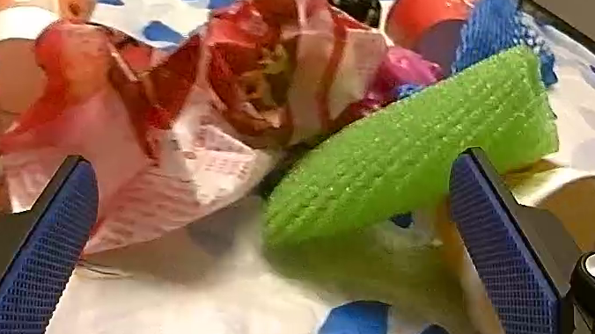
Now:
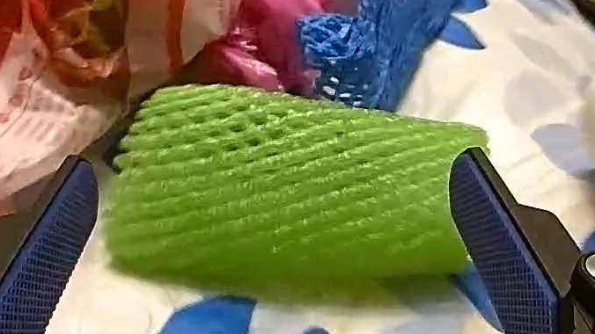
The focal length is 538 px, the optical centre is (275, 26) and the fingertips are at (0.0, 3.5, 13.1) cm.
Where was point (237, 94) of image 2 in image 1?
[373, 146]
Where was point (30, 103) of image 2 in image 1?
[213, 144]
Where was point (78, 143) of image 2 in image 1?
[256, 178]
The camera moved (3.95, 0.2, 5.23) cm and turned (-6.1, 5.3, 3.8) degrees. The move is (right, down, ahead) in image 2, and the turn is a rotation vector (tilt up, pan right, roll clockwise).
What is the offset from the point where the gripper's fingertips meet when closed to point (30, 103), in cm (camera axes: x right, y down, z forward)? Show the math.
Match in image 1: (213, 144)
Lens distortion: too large to triangulate
Depth by eye: about 16.6 cm
Right of the camera: about -8.2 cm
Down from the camera: about 2.6 cm
Offset = (right, down, depth) - fingertips = (-8.2, 2.6, 16.6) - (0.0, 3.5, 13.1) = (-8.2, -0.9, 3.5) cm
Would closing now pinch that exact spot? no
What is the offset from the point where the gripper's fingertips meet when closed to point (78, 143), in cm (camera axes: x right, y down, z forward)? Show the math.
Match in image 1: (256, 178)
Lens distortion: too large to triangulate
Depth by eye: about 16.4 cm
Right of the camera: about -6.4 cm
Down from the camera: about 3.8 cm
Offset = (right, down, depth) - fingertips = (-6.4, 3.8, 16.4) - (0.0, 3.5, 13.1) = (-6.4, 0.3, 3.3) cm
Would closing now pinch that exact spot? no
